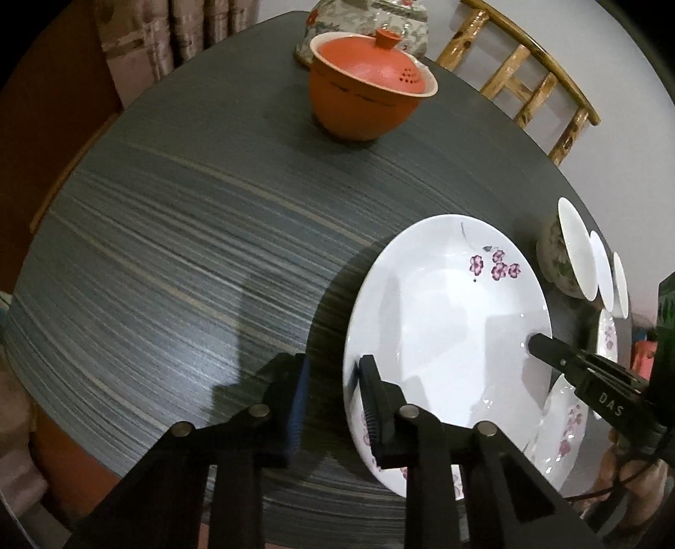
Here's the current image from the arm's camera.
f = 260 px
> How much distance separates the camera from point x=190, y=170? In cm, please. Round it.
roughly 14 centimetres
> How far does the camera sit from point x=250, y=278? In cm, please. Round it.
roughly 14 centimetres
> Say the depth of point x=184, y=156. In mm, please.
roughly 141 millimetres
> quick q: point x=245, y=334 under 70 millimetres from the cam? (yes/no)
no
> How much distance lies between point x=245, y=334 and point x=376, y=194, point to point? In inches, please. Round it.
roughly 5 inches
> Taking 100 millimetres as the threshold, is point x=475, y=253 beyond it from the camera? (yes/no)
yes
